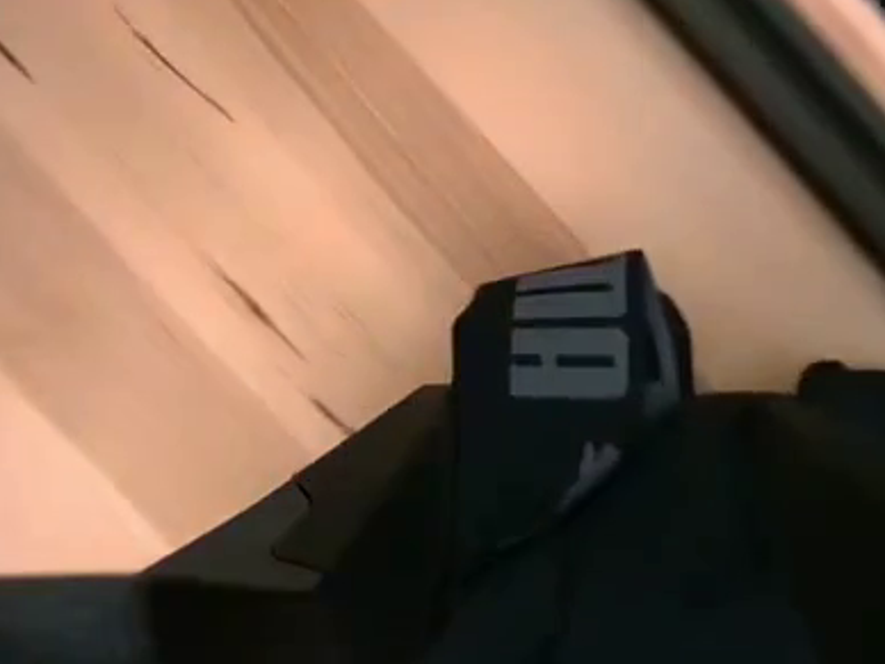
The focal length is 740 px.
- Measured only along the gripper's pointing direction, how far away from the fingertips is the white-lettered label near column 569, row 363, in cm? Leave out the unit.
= 3.8
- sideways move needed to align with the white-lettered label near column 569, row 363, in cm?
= left: 0.4
